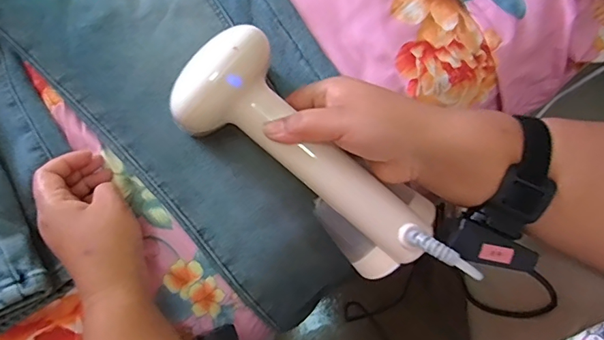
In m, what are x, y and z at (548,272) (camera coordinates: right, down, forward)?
(0.212, 0.088, 0.401)

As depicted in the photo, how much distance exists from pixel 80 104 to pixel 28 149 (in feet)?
0.20

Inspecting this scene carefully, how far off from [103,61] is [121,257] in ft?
0.65

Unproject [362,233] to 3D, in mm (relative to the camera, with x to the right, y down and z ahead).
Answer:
(48, 50, 369)

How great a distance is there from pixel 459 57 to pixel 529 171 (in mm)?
185

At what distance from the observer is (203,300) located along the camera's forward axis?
42.4 cm

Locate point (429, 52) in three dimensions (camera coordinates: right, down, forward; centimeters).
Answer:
(12.7, -11.8, 46.5)

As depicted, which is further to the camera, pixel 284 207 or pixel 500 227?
pixel 284 207

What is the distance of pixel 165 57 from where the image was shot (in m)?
0.45

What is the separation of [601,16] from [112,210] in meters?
0.53

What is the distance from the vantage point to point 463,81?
0.48m

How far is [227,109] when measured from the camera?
36.2 centimetres

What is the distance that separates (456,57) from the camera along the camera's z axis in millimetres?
471

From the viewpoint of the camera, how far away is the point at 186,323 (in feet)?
1.39

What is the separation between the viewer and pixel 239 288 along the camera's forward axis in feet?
1.41

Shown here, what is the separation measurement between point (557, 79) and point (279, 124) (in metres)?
0.37

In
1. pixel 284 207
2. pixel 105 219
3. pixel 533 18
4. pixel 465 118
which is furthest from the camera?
pixel 533 18

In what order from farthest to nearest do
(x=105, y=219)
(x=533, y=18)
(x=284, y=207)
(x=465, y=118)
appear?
(x=533, y=18), (x=284, y=207), (x=105, y=219), (x=465, y=118)

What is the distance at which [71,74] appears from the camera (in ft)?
1.43

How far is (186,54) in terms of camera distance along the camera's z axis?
17.92 inches

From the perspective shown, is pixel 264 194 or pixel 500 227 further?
pixel 264 194

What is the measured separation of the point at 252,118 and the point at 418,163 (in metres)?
0.13

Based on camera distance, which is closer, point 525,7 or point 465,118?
point 465,118
